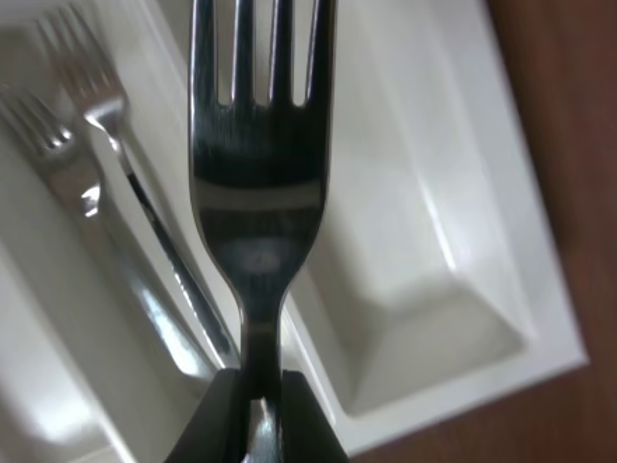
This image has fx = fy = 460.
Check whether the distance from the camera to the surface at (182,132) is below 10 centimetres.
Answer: No.
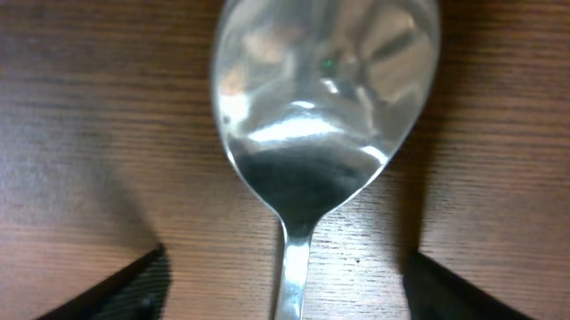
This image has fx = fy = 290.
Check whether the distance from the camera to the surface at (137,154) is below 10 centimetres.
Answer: Yes.
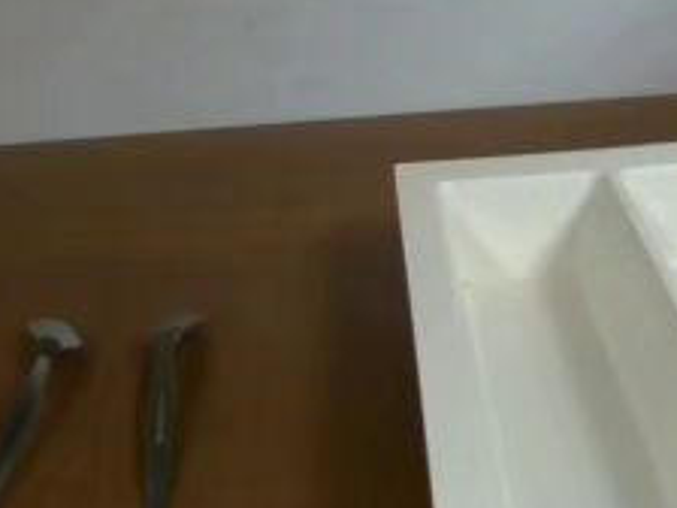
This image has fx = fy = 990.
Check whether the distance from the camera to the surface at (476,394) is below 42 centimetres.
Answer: Yes.
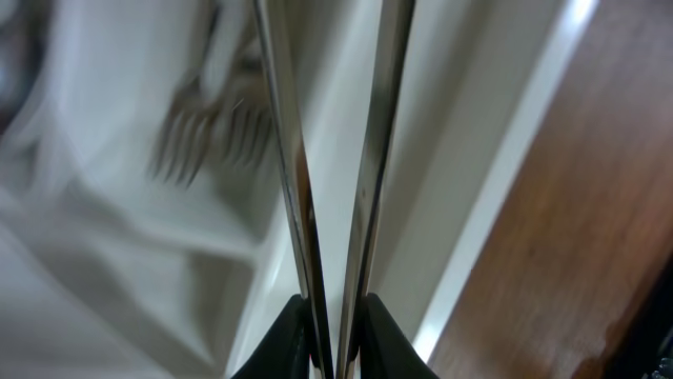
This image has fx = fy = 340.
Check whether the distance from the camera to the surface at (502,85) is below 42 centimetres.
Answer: Yes.
